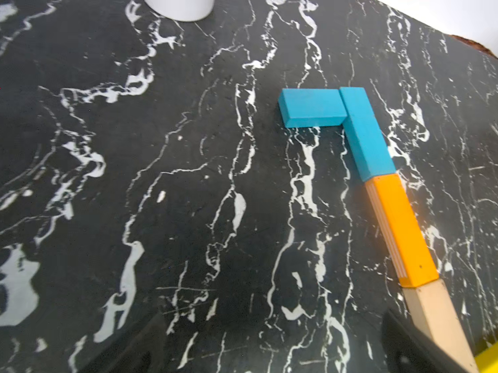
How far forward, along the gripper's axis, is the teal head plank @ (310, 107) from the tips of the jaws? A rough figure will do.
0.15 metres more.
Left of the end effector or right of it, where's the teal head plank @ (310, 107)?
Right!
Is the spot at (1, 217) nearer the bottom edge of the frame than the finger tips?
No.
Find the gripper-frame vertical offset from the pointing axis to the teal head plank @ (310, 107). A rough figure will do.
Move the gripper 0.06 metres up.
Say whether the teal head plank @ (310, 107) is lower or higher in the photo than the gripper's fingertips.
The teal head plank @ (310, 107) is higher in the photo.
